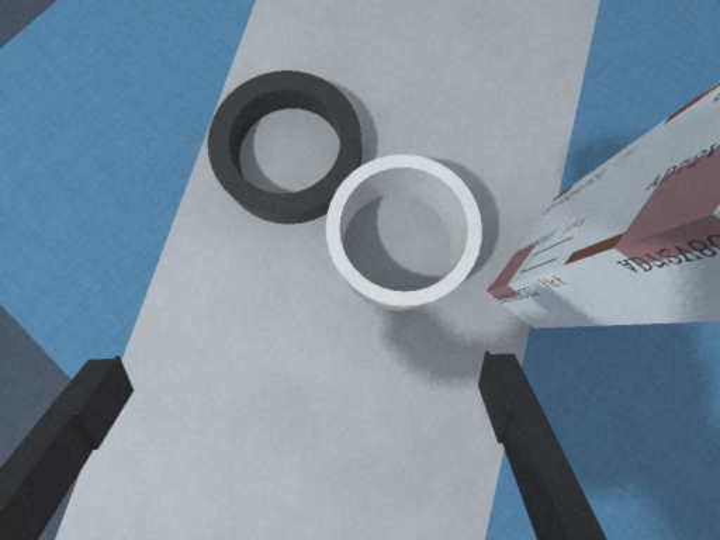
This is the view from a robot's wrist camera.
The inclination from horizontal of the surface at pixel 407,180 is 90 degrees.
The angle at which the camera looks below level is 81 degrees.
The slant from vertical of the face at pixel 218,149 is 90 degrees.
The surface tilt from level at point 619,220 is 90 degrees.
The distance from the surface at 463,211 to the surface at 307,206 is 100 mm.
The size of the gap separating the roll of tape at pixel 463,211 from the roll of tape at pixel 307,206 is 5 mm.
